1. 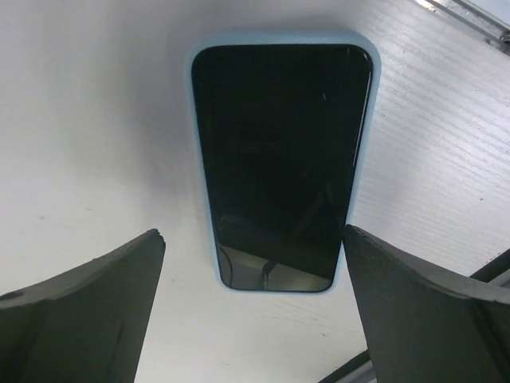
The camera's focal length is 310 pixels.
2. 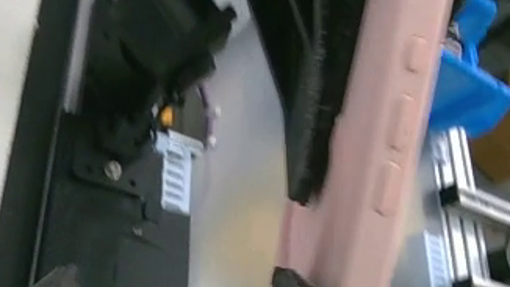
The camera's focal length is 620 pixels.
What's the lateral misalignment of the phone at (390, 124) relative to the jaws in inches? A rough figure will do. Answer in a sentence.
Compared with the fingertips, the phone at (390, 124) sits off to the side by 2 in right.
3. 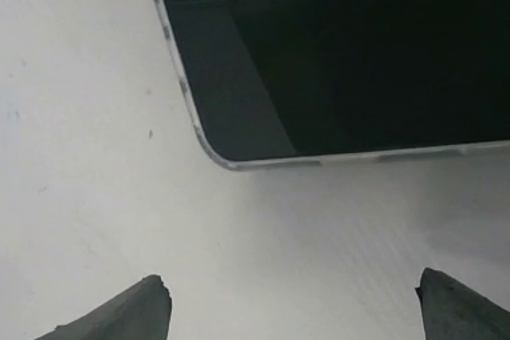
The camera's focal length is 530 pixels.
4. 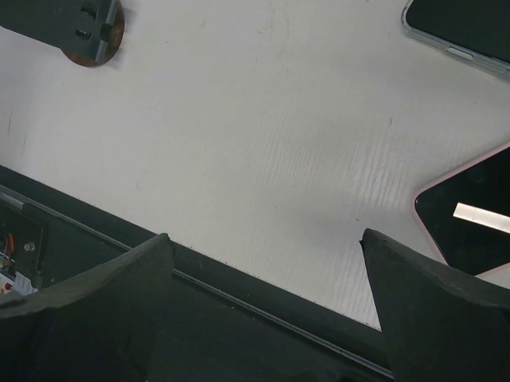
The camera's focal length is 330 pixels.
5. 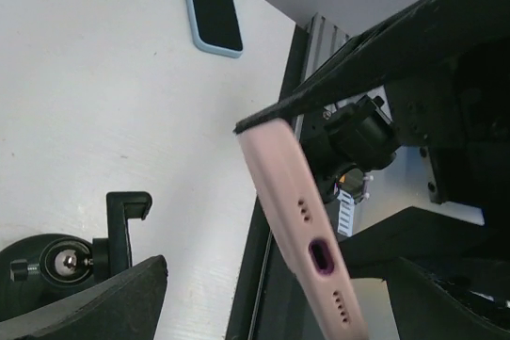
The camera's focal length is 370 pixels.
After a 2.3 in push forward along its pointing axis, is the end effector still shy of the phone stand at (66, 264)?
No.
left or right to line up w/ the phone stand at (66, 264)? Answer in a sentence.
Relative to the end effector, the phone stand at (66, 264) falls on the left.
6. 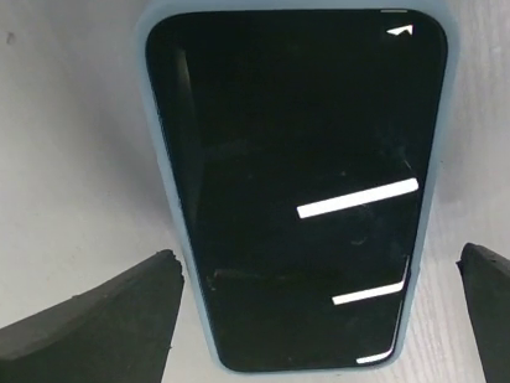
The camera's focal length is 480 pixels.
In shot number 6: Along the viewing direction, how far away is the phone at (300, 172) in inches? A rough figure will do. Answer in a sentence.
Measured from the camera, the phone at (300, 172) is 5 in away.
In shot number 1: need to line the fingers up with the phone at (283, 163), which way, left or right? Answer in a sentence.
With the gripper as reference, the phone at (283, 163) sits to the right.
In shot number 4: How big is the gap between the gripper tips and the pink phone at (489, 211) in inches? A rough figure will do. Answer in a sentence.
Measured from the fingertips, the pink phone at (489, 211) is 7 in away.
